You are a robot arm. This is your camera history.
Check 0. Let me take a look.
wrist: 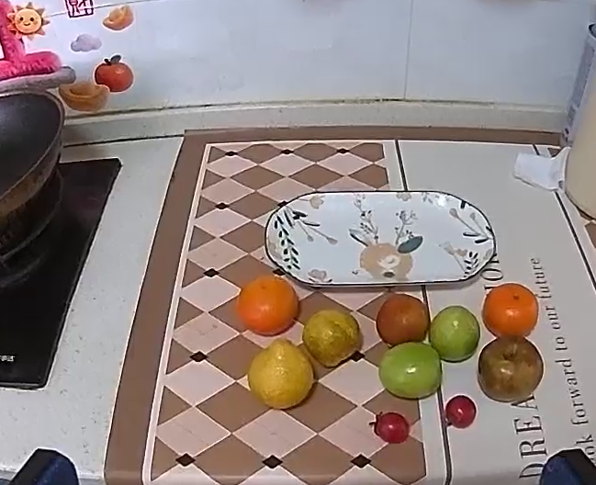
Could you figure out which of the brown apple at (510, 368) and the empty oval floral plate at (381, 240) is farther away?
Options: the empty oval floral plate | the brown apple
the empty oval floral plate
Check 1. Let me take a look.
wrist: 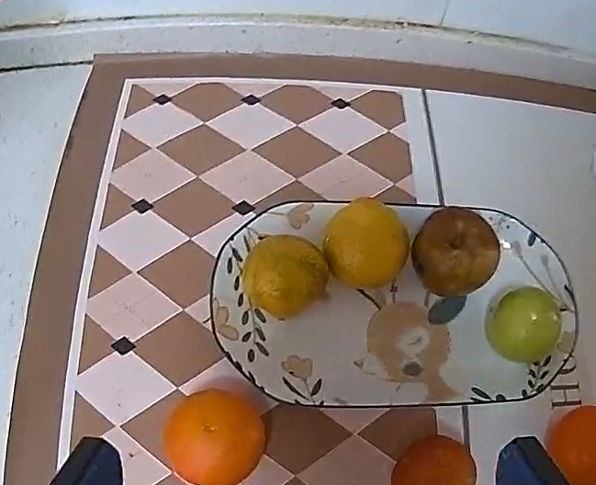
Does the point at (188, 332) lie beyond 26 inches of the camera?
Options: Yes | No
No
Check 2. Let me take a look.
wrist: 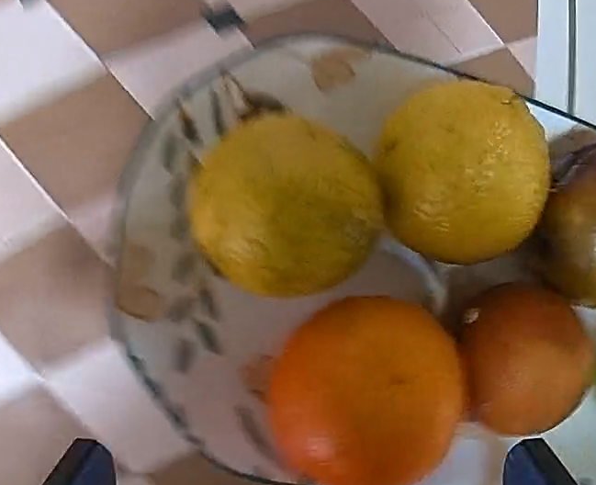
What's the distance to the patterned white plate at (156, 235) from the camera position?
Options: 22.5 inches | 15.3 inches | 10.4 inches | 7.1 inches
7.1 inches
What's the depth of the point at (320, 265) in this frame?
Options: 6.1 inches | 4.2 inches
6.1 inches
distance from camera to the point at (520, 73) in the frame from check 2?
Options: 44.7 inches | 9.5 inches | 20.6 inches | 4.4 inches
9.5 inches
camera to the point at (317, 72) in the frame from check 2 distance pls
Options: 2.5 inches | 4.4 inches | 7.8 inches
7.8 inches
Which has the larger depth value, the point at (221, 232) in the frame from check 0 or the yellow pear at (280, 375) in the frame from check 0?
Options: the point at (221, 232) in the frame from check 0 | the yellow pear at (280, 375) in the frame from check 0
the point at (221, 232) in the frame from check 0
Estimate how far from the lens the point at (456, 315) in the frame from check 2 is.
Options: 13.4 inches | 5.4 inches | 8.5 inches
8.5 inches
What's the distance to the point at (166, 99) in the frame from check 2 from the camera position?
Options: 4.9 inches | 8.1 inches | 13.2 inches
8.1 inches
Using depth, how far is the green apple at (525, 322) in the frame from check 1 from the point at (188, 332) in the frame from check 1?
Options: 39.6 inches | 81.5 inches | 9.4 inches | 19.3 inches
9.4 inches
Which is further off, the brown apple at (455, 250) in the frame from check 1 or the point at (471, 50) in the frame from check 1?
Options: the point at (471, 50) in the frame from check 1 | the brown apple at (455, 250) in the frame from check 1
the point at (471, 50) in the frame from check 1
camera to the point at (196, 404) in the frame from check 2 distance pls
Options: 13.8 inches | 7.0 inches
7.0 inches
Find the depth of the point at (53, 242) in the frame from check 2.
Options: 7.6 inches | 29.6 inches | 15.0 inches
7.6 inches
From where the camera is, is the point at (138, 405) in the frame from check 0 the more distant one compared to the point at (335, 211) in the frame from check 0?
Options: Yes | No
No
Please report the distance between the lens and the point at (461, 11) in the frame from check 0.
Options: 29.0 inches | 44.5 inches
29.0 inches
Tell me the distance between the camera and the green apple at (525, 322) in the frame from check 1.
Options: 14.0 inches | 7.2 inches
14.0 inches
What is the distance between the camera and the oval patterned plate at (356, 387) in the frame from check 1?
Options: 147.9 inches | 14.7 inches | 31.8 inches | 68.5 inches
14.7 inches
